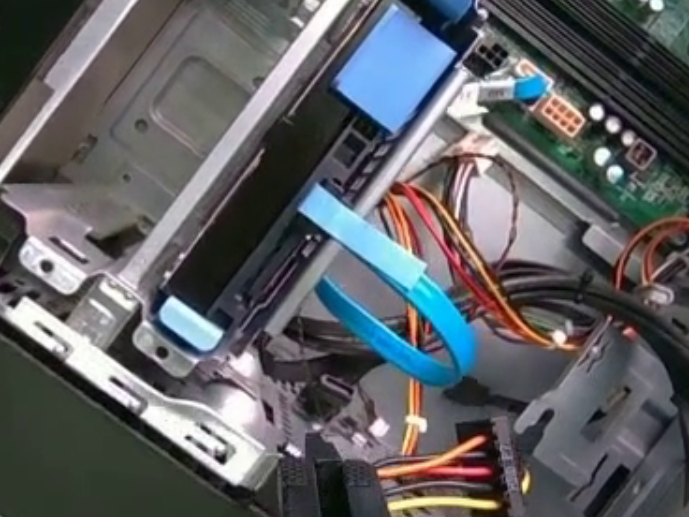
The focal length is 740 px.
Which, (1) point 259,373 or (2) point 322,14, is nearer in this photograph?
(2) point 322,14

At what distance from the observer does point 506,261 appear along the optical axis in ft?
1.03

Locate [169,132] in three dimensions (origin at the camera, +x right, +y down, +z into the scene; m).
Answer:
(-0.080, -0.058, 0.330)

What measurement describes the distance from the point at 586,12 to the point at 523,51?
0.03m

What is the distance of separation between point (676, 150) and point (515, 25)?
0.301 feet

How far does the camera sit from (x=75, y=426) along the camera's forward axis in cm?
17.0

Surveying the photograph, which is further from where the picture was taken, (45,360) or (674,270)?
(674,270)

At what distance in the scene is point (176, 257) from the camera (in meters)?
0.19

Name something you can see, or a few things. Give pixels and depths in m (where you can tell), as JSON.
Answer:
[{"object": "disk", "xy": [302, 186], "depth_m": 0.190}, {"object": "blue flat cable", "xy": [455, 336]}]

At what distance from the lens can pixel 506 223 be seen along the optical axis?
0.35m

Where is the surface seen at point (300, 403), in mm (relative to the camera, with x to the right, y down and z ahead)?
(-17, 56, 291)

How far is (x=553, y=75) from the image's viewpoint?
0.34 meters

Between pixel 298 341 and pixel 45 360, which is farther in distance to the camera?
pixel 298 341

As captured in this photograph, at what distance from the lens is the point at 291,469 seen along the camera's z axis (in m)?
0.15

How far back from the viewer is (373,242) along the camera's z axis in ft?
0.60

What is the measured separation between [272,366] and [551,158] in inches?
6.30

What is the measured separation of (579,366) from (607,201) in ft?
0.28

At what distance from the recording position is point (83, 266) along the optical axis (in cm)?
18.6
